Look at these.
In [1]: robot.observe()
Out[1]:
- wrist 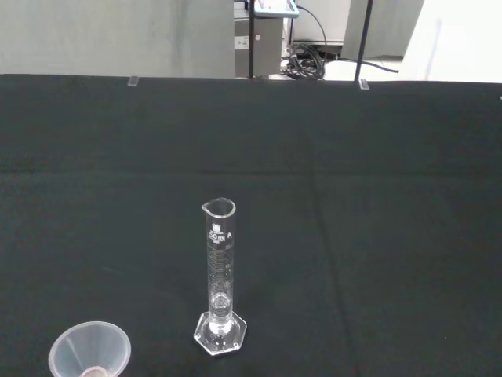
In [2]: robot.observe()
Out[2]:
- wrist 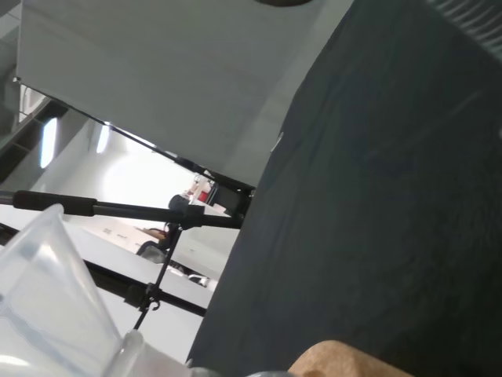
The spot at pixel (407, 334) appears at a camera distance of eighteen centimetres.
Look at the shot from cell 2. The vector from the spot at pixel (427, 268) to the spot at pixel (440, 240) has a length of one centimetre.
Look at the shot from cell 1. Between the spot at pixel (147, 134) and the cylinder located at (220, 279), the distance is forty-five centimetres.
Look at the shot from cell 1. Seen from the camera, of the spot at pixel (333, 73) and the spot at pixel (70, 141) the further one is the spot at pixel (333, 73).
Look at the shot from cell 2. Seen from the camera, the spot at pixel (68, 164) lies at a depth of five hundred sixty-six centimetres.
